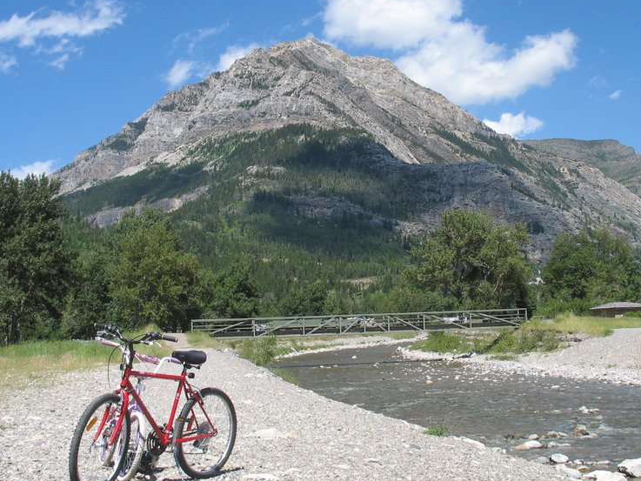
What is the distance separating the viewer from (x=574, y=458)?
11292 mm

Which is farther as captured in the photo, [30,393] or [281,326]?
[281,326]

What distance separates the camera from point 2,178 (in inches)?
1811

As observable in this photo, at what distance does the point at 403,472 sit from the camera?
8.23 meters

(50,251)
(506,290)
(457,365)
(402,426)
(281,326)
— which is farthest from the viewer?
(506,290)

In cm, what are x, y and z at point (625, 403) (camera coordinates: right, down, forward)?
(1017, 543, 1850)

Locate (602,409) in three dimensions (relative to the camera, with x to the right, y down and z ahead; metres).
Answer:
(8.82, 5.29, 17.43)

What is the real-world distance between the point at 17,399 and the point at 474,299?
208ft

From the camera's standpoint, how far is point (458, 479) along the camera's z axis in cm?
804

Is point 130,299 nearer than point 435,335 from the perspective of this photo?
No

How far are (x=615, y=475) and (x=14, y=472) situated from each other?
9094 millimetres

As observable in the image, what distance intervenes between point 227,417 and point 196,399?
704 mm

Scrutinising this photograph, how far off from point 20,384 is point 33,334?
48949 mm

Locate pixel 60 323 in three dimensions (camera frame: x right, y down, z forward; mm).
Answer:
(-34601, 11082, 78822)

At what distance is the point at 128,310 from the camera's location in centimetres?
6551

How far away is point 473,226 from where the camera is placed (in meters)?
70.8

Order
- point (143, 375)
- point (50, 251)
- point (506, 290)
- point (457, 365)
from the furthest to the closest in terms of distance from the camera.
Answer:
point (506, 290), point (50, 251), point (457, 365), point (143, 375)

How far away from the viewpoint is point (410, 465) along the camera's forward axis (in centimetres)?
877

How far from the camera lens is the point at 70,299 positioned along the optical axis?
77.7m

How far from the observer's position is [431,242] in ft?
244

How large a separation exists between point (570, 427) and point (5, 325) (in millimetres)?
44644

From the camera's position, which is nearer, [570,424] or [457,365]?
[570,424]

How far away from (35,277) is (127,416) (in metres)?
43.9
